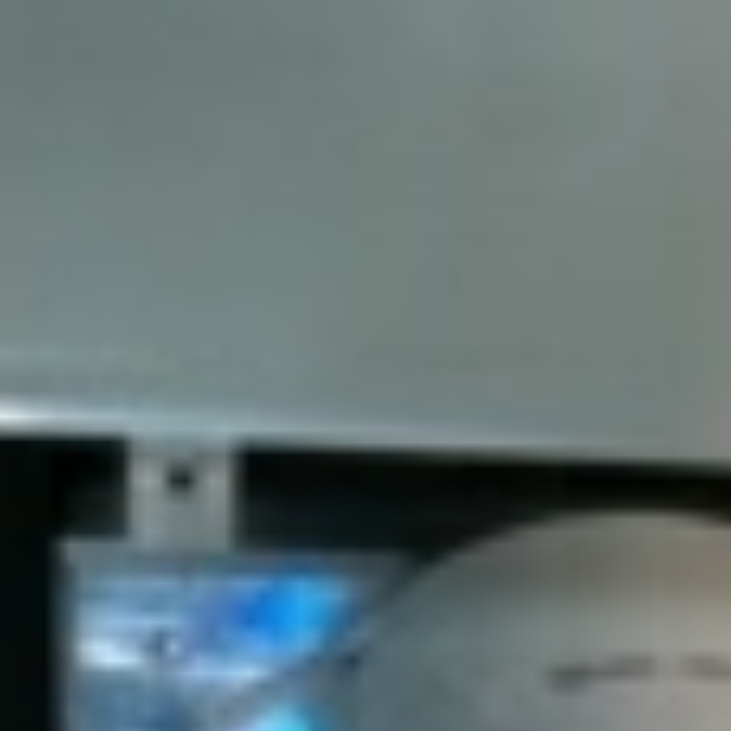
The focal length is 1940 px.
> Taking 95cm as the threshold, is point (468, 519) beyond it from the camera? Answer yes or no.
No.
> Which is at a greater distance from the camera, point (121, 532) or point (96, 429)? Tell me briefly.
Probably point (121, 532).
> In this image, is point (198, 70) over 10cm away from the camera? Answer yes or no.
Yes.
> What is the range offset of point (493, 545) behind point (6, 173) (centimeters)? Tell me briefly.
Close to 15.6cm.
> What's the as-the-crow-flies distance from point (198, 70) to point (493, 545) (centimeters)? Answer in a sentence.
The distance is about 18.7cm.
> How far does the camera sit from point (416, 173) (centimeters)? Answer in a sentence.
It's roughly 25.7cm from the lens.
